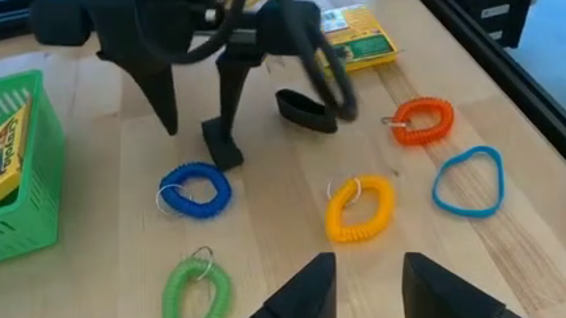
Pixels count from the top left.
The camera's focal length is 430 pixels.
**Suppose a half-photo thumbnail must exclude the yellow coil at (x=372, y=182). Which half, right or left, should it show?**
Left

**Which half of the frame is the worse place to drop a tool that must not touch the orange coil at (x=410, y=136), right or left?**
Right

